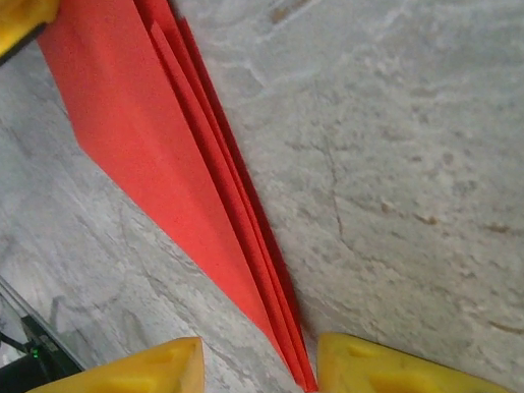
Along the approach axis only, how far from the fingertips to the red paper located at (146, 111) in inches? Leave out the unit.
1.9
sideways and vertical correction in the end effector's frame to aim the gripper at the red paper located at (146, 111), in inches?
left by 1.3, up by 1.8
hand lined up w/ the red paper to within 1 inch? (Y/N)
N
